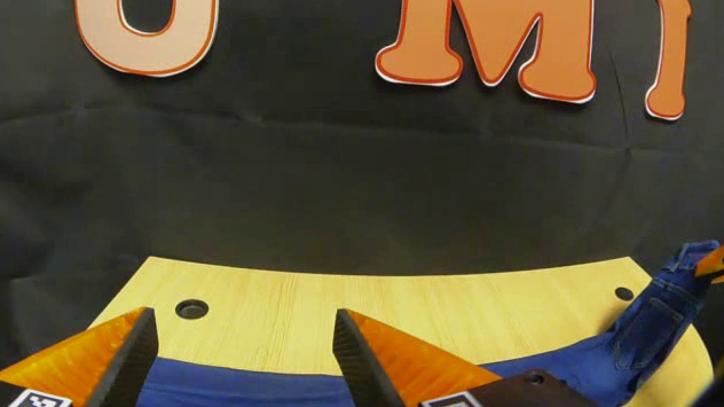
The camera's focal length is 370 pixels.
Between point (239, 114) and point (511, 302), the one more in the foreground is point (239, 114).
Looking through the camera, point (541, 87) is about 48 cm away.
From the camera's viewpoint, the closer of point (308, 163) and point (81, 374) is point (81, 374).
Along the camera's viewing axis, point (70, 282) is 57 cm out.
